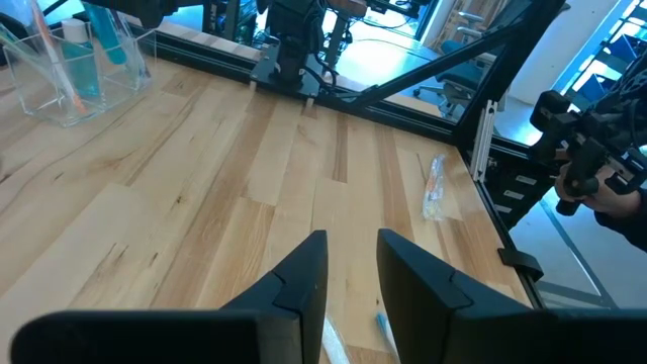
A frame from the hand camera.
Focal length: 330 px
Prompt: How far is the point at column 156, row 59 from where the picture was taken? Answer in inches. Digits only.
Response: 22.7

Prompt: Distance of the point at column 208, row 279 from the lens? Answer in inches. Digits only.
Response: 11.5

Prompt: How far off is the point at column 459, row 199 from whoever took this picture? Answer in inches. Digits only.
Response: 20.1

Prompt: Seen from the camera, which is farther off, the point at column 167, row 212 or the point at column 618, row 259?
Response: point at column 618, row 259

